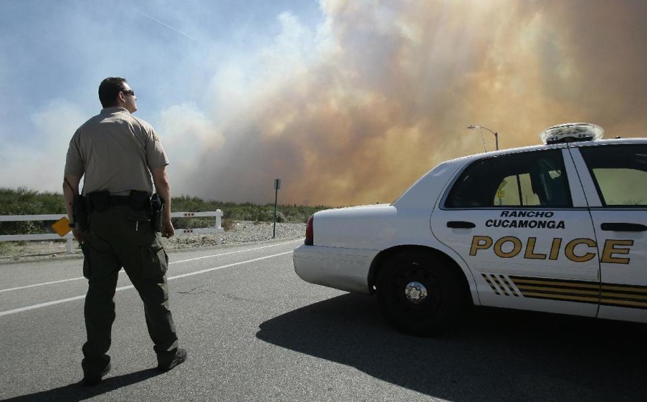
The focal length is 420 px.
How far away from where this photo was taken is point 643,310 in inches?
108

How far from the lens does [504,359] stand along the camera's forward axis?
9.85 ft

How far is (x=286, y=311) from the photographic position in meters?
4.37

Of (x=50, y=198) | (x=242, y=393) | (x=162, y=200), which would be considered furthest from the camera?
(x=50, y=198)

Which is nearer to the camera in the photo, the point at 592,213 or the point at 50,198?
the point at 592,213

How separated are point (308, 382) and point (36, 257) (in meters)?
10.6

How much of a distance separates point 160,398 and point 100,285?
0.86m

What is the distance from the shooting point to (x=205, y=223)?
22.6m

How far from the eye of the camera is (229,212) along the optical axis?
30438 mm

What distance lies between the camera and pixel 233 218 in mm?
29250

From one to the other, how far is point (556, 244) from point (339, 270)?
1762 mm

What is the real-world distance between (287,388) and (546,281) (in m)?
1.96

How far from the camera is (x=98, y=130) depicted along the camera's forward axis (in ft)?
9.43

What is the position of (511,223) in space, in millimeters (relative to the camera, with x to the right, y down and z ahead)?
(1414, 173, 3158)

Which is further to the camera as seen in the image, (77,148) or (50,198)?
(50,198)

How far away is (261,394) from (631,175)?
3.05 meters

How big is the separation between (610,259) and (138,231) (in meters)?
3.18

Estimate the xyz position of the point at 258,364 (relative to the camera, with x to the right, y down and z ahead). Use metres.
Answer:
(-0.46, 1.16, 2.96)

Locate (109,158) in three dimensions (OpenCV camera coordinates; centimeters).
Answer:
(-146, -29, 285)

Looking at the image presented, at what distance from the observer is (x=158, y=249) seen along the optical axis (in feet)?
9.59

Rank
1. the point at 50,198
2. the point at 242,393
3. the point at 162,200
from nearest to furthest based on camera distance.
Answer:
1. the point at 242,393
2. the point at 162,200
3. the point at 50,198

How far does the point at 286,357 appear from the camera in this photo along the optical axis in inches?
121
